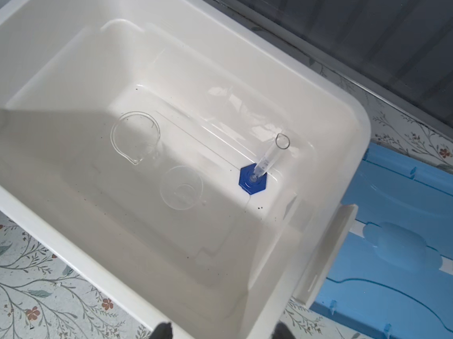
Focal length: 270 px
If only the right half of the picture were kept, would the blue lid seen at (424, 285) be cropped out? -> no
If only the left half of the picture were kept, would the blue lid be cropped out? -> yes
